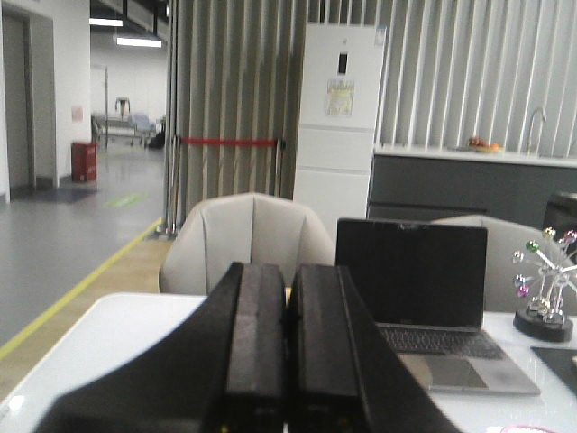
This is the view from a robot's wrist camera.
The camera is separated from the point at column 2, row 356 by 200.8 cm.
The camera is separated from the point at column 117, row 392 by 6.4 cm.
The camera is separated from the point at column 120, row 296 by 94.7 cm.
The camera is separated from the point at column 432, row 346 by 80.5 cm.
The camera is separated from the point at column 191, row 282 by 115.7 cm.
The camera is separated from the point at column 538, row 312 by 91.8 cm.
